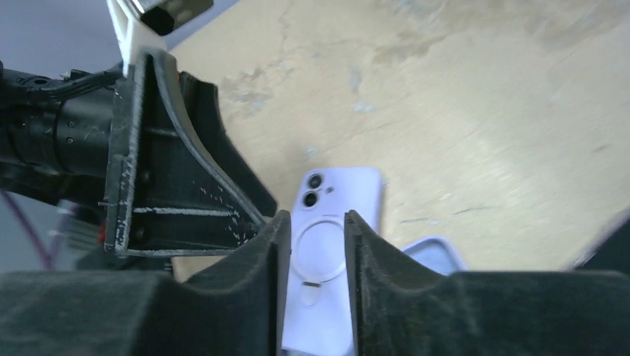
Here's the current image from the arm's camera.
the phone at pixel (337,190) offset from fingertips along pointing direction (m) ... 0.09
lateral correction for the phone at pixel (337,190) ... right
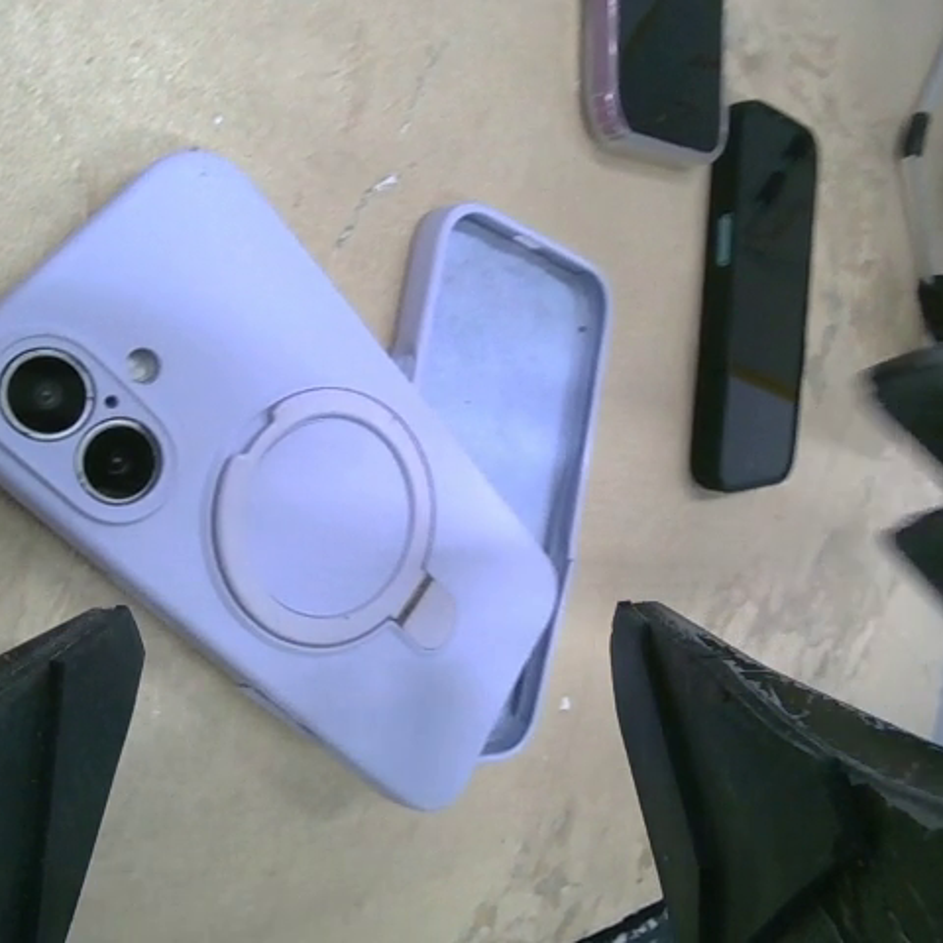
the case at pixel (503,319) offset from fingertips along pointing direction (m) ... 0.12
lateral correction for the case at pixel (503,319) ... right
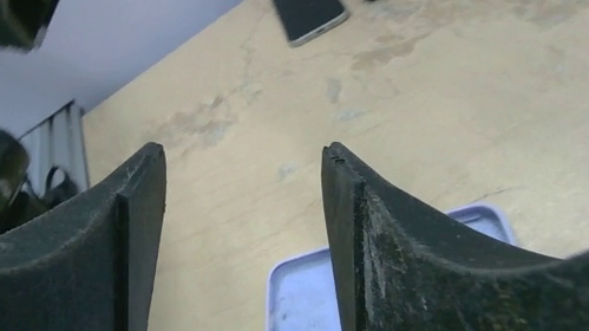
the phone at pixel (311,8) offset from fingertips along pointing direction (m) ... 0.36
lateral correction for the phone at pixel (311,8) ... right
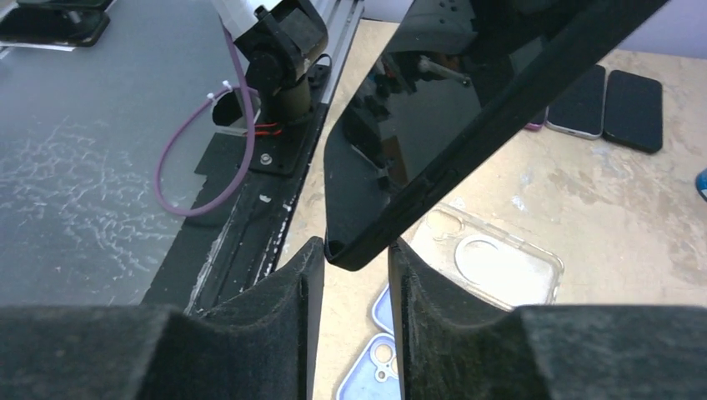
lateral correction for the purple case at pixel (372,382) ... right
